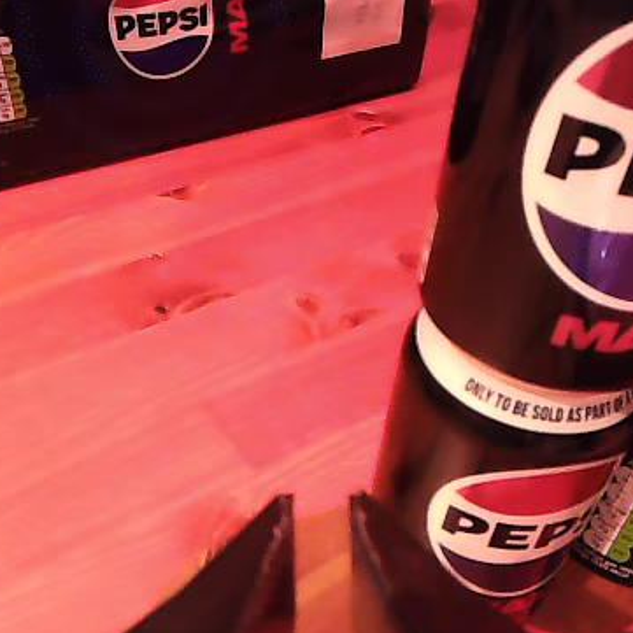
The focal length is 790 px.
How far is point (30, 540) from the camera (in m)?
0.273
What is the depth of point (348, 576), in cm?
27.2
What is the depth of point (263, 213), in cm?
42.4
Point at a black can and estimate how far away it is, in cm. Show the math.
Position in the image: (495, 467)
Opposite edges: (384, 433), (591, 505)
Apparent span = sqrt((591 - 384)^2 + (505 - 433)^2) = 219 px
Actual span ≈ 5.8 cm
Distance from the camera = focal length * actual span / apparent span = 790 * 5.8 / 219 = 20.9 cm
